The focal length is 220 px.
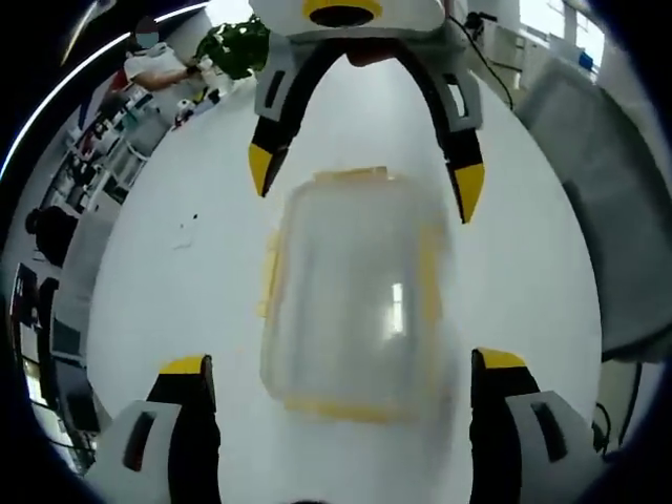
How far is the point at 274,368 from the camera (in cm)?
19.3

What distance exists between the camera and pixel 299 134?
13.20 inches

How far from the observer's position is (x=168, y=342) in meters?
0.230

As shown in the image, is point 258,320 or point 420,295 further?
point 258,320

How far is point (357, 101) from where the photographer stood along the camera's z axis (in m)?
0.349

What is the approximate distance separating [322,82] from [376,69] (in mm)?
140

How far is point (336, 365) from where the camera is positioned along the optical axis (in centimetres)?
18.3

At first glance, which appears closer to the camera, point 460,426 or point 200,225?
point 460,426

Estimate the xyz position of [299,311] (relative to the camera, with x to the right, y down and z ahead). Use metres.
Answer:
(-0.041, 0.058, 0.212)

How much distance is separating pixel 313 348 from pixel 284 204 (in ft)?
0.582

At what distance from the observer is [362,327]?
0.193 meters

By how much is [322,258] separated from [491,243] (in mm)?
181

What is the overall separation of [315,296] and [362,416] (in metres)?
0.125

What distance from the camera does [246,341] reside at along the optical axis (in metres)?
0.210

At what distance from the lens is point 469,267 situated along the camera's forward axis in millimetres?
192

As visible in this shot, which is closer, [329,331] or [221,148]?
[329,331]

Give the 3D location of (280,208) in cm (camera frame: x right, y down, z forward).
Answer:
(-7.7, -5.6, 27.2)

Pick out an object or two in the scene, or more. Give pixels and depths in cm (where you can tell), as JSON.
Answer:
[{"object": "green plant", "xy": [236, 47]}, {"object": "white table", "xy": [179, 284], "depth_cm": 26.6}, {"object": "clear plastic food container", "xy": [352, 289]}]
